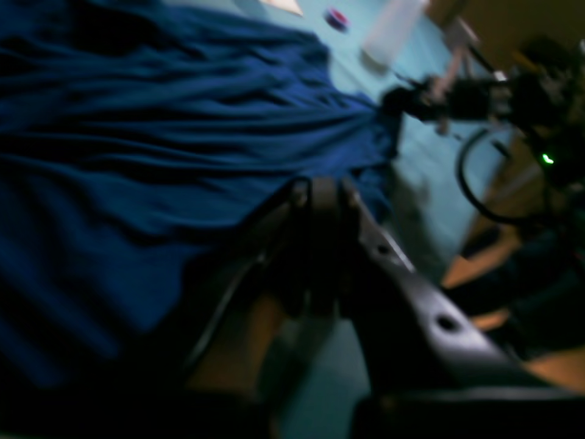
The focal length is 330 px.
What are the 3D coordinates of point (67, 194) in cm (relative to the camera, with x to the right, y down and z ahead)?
(-16.9, -1.9, 26.3)

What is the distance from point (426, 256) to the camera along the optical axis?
403 mm

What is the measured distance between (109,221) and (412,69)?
71.4cm

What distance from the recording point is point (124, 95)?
0.325 metres

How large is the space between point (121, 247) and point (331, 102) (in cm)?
34.5

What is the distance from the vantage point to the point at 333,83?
528 mm

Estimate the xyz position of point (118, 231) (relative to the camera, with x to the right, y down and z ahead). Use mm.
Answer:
(-132, 9, 263)

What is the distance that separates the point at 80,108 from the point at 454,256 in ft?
1.456

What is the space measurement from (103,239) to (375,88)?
519 mm

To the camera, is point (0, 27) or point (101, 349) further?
point (0, 27)

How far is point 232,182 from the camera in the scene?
333 millimetres

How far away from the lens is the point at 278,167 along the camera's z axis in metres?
0.364

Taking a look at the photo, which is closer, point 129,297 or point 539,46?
point 129,297

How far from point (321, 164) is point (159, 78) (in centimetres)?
19.5

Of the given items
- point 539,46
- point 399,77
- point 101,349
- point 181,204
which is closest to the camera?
point 101,349

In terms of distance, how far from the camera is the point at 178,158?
320mm

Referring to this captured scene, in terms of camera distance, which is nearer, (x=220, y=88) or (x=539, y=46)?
(x=220, y=88)

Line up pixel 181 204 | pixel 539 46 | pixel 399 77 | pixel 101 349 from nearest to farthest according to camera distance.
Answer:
1. pixel 101 349
2. pixel 181 204
3. pixel 399 77
4. pixel 539 46

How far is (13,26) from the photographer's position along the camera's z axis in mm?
317

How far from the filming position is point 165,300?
24.9 centimetres

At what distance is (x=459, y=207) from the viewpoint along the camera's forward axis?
1.637 ft

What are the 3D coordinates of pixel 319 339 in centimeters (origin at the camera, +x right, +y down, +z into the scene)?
(2.3, 10.3, 28.4)

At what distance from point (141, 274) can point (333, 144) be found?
28.0 cm
